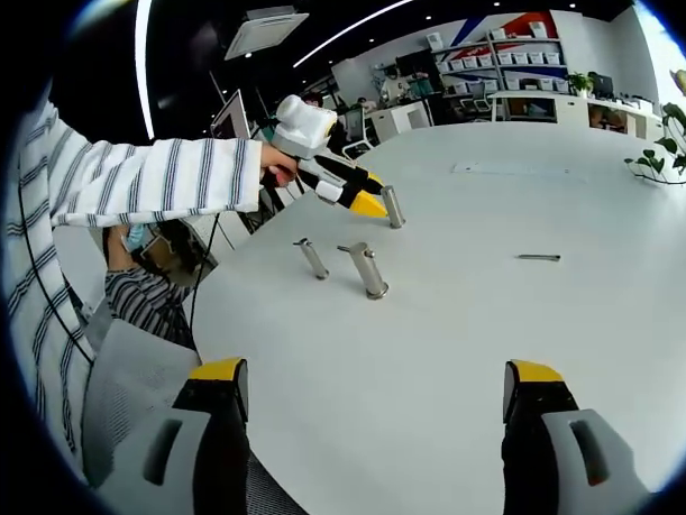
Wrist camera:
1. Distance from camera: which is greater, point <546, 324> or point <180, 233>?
Point <180, 233>.
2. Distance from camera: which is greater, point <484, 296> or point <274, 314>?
Point <274, 314>.
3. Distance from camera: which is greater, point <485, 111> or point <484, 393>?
Point <485, 111>.
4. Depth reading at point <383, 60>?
Around 404.6 centimeters.
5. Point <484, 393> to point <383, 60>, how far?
Around 614.2 centimeters.
